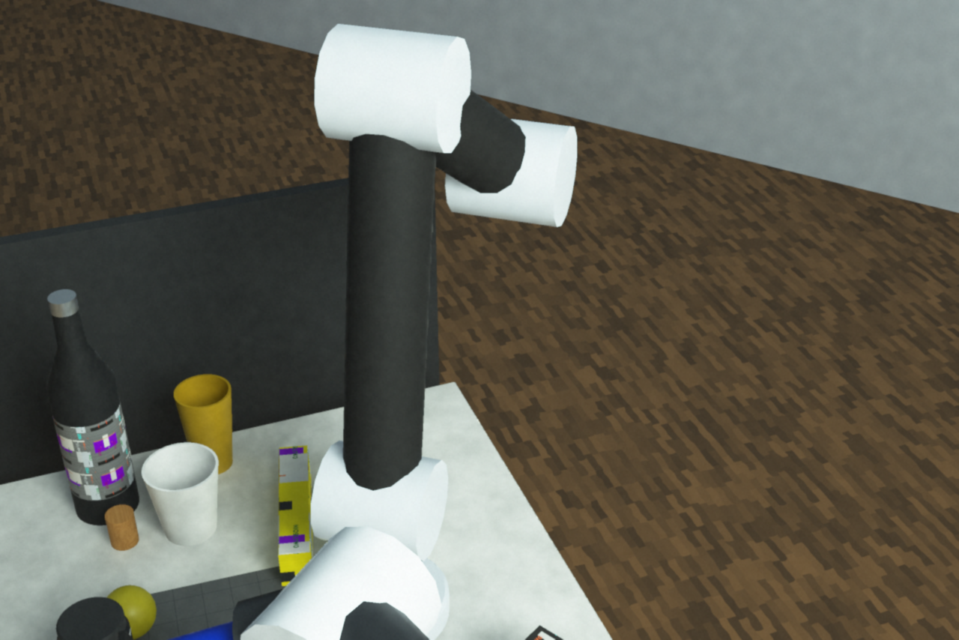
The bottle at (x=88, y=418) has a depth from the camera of 1.41m.
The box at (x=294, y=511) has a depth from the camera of 1.44m.
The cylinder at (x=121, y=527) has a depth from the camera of 1.44m.
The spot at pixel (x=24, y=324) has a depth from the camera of 1.56m.
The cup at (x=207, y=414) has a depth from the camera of 1.50m.
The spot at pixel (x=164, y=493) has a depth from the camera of 1.40m.
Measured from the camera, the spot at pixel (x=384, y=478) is 1.23m away.
